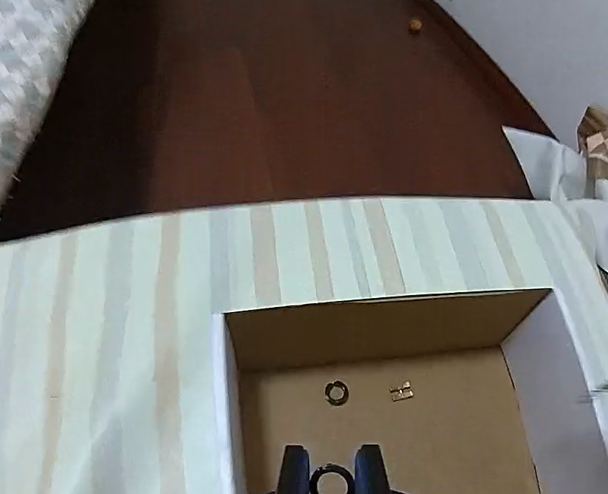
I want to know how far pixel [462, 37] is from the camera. 1.405 m
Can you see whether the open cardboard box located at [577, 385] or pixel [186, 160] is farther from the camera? pixel [186, 160]
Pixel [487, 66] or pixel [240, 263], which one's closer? pixel [240, 263]
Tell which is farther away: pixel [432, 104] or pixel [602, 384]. pixel [432, 104]
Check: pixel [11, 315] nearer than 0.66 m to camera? yes
